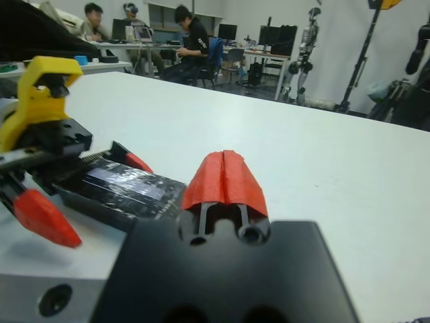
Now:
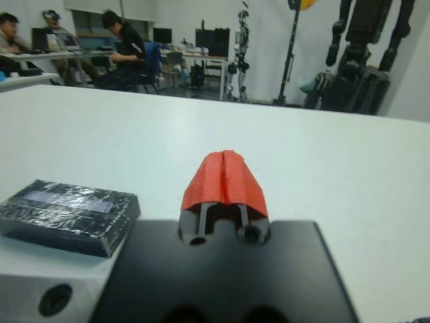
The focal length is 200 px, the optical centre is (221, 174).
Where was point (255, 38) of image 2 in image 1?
[324, 38]
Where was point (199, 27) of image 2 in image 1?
[265, 24]
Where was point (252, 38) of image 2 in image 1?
[321, 37]
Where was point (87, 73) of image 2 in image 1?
[155, 65]
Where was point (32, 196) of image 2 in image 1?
[95, 173]
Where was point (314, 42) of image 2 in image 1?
[393, 46]
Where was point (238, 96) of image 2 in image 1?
[295, 98]
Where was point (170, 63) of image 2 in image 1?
[230, 60]
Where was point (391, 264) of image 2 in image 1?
out of view
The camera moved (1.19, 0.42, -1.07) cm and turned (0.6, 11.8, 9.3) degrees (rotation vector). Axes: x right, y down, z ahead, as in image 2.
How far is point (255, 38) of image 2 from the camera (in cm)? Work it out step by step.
Match in image 1: (324, 38)
Lens distortion: small
Corrected for the turn = (324, 38) rotated by (-0.6, -11.8, -9.3) degrees = (255, 40)
Shift in y = 40 - 38 = 2 px, too small to triangulate
Depth ~ 308.3 cm
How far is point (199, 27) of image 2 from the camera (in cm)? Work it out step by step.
Match in image 1: (265, 24)
Lens distortion: small
Corrected for the turn = (265, 24) rotated by (-0.6, -11.8, -9.3) degrees = (199, 27)
Shift in x = 199 - 199 = 0 px, too small to triangulate
Depth ~ 337.6 cm
